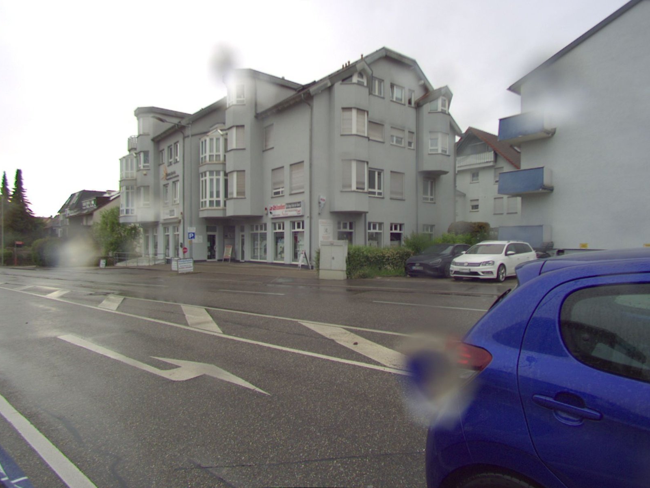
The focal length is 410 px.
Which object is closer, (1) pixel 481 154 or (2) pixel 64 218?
(1) pixel 481 154

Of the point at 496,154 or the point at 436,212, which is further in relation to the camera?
the point at 496,154

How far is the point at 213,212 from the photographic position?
26.8m

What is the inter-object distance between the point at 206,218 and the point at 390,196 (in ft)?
41.1

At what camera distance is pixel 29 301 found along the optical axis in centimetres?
1152

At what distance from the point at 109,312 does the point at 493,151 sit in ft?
121

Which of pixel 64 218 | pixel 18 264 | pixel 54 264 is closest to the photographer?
pixel 54 264

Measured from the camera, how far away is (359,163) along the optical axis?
22.6 m

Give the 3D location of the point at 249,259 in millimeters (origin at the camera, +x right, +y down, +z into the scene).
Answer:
(-5193, 1049, 27558)

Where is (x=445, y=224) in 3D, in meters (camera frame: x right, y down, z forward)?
(8.69, -1.38, 29.83)

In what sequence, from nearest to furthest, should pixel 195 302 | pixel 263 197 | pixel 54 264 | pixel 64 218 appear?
pixel 195 302 → pixel 263 197 → pixel 54 264 → pixel 64 218

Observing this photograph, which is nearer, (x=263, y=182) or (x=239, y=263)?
(x=263, y=182)

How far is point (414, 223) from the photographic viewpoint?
27.5m

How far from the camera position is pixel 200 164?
91.6ft

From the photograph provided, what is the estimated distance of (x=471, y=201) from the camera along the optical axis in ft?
134

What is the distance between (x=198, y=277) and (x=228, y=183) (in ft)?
26.7

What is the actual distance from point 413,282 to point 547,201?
9.70 m

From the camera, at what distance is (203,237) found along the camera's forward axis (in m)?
28.8

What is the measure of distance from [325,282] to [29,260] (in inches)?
1825

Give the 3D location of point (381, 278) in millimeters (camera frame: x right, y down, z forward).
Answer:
(2353, 1400, 17077)

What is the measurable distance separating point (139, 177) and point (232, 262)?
423 inches

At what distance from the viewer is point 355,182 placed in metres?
22.4

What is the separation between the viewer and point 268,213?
25512mm
